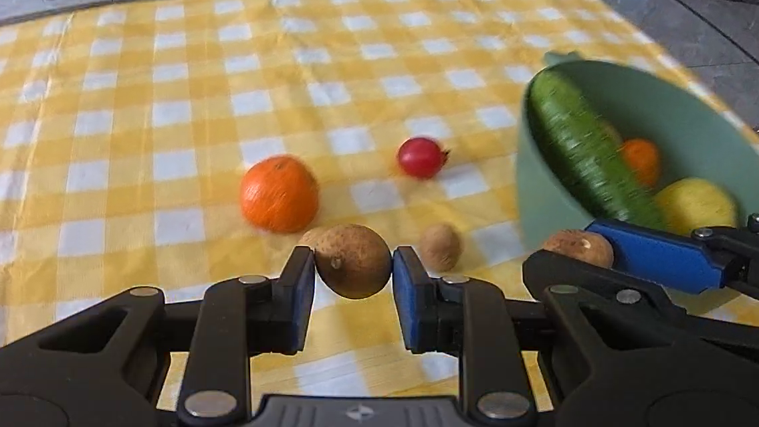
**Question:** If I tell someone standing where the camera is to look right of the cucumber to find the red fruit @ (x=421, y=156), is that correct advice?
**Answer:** No.

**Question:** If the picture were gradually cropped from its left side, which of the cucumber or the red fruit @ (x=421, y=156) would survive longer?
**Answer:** The cucumber.

